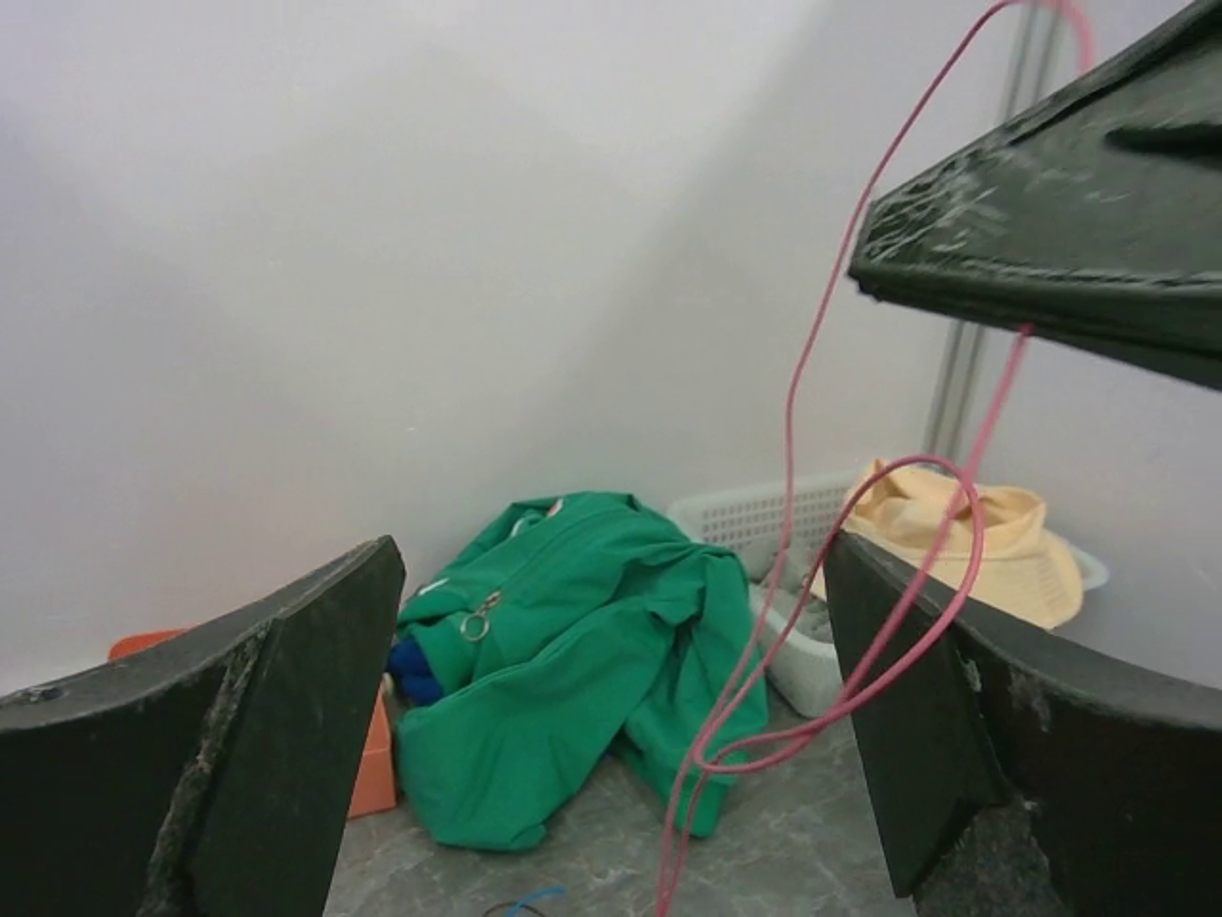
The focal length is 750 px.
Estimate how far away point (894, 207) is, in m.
0.11
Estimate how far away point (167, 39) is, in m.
0.50
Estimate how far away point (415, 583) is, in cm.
72.5
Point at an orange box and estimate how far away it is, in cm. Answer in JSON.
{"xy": [375, 778], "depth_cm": 50.8}
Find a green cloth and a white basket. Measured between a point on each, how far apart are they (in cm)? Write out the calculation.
Green cloth: at (613, 644), depth ≈ 55.7 cm
White basket: at (732, 520), depth ≈ 77.8 cm
Difference across the image ≈ 14.2 cm
Depth difference = 77.8 − 55.7 = 22.1 cm
Distance = √(difference across the image² + depth difference²) = √(14.2² + 22.1²) = 26.3 cm
